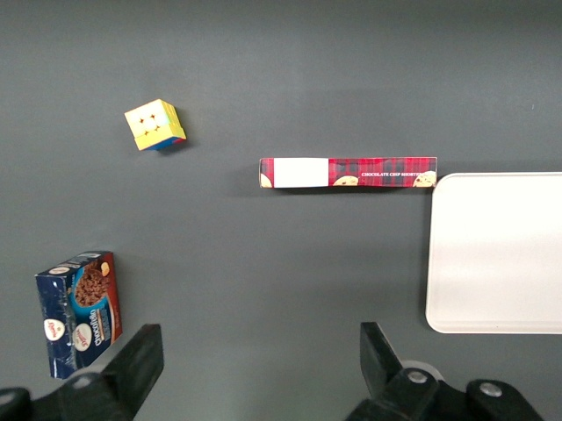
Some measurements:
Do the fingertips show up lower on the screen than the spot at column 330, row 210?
Yes.
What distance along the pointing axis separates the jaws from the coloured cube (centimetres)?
About 34.1 cm.
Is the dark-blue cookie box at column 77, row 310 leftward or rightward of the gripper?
Left.
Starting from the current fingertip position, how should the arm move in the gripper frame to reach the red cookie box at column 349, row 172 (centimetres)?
10.0 cm to the right / 6.0 cm up / 29.7 cm forward.
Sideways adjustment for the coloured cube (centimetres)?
16.6 cm to the left.
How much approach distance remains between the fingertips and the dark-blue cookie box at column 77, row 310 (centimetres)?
About 30.6 cm.
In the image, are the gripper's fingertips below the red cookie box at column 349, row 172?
Yes.
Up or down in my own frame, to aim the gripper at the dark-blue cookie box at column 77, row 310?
Down.
